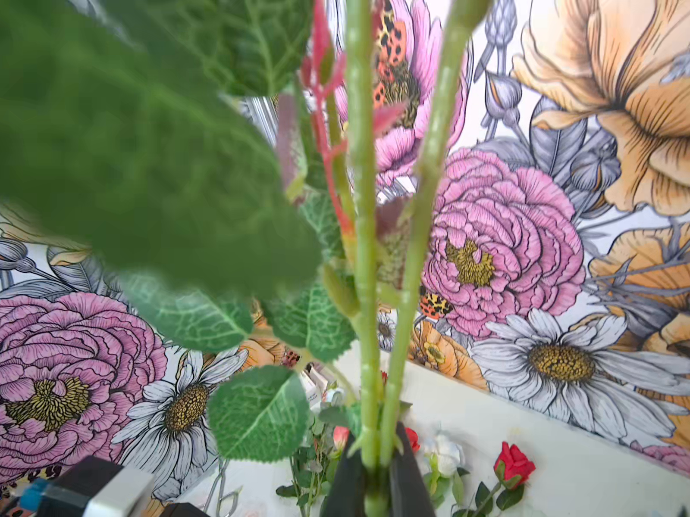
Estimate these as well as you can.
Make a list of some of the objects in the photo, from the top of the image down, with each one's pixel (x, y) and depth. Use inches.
1. pink rose: [396, 151], 21.3 in
2. pink rose: [504, 242], 19.1 in
3. white rose: [448, 455], 19.9 in
4. red rose: [512, 468], 18.6 in

